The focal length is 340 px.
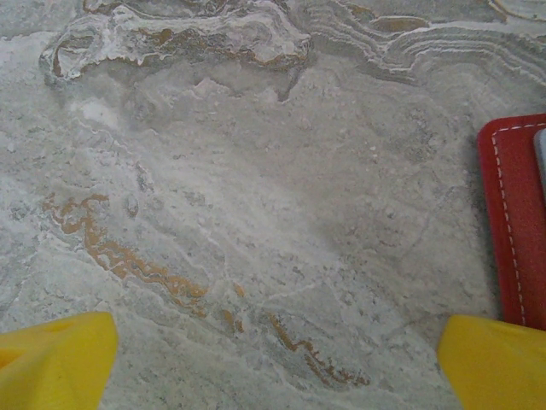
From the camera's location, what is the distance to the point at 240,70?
0.370 ft

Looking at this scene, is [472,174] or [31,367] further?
[472,174]

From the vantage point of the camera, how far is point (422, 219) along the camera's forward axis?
9.6 centimetres

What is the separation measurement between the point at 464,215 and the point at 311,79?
6.2 centimetres

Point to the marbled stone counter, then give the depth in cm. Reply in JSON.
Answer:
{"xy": [256, 172], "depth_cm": 10.8}

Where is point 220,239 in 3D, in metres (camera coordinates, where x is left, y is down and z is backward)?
(0.018, 0.011, -0.108)

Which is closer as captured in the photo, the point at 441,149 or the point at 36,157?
the point at 441,149

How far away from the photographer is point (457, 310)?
0.300ft

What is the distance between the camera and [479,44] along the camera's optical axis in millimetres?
98

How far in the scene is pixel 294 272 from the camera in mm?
102

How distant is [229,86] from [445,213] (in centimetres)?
7.9

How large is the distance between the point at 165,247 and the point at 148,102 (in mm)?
52

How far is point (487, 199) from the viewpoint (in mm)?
91

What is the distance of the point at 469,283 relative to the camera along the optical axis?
0.301ft

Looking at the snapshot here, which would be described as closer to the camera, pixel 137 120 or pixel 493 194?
pixel 493 194

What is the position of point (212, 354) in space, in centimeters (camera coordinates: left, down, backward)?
(2.0, 4.7, -10.4)

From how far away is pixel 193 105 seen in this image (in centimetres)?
11.5

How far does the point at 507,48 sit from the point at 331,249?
0.078 meters
